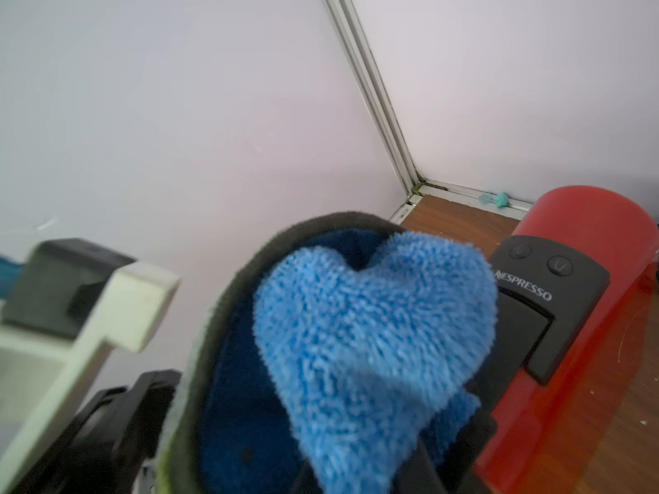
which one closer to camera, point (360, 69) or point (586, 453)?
point (586, 453)
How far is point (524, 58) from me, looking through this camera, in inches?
11.4
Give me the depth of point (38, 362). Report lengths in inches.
4.4
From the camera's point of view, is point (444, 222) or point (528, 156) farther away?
point (444, 222)
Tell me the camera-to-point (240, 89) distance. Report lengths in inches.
15.5
